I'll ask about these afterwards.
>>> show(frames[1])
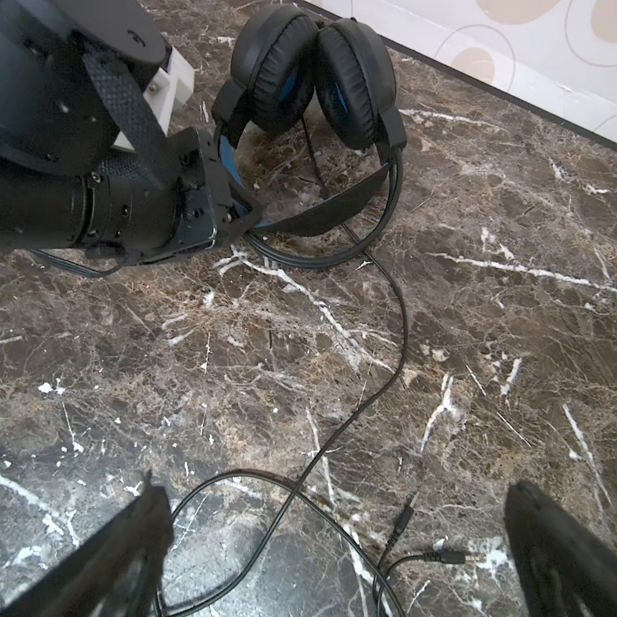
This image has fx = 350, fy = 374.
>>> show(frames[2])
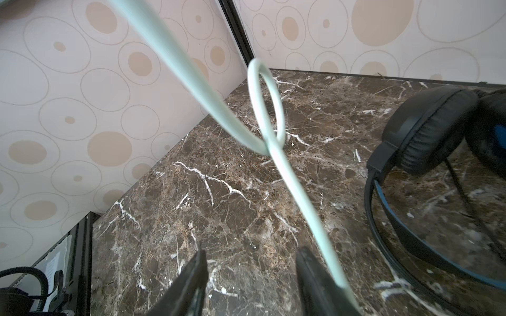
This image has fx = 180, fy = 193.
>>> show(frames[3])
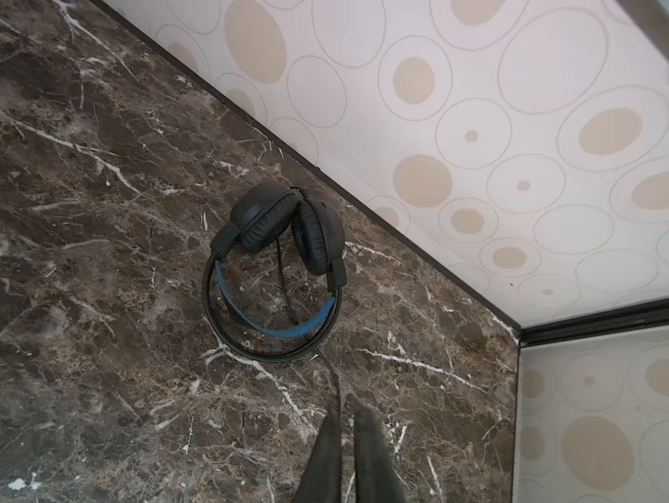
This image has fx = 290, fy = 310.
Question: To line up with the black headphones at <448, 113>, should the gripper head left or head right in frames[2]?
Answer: Right.

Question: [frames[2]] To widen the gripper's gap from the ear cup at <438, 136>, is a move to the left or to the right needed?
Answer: Left.

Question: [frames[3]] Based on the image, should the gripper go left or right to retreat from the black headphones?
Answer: Right.

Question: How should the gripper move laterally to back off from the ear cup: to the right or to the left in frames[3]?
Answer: Right.

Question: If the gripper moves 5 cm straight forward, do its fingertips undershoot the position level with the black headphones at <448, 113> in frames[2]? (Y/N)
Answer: Y.

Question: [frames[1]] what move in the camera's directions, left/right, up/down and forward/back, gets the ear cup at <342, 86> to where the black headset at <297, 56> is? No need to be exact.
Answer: Left 4 cm, then up 3 cm, then forward 1 cm.

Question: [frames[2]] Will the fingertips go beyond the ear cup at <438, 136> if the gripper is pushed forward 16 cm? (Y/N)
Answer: Y.

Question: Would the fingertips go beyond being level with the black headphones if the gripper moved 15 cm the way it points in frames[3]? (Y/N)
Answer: N.

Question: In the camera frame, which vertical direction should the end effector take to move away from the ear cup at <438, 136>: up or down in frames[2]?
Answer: Down.

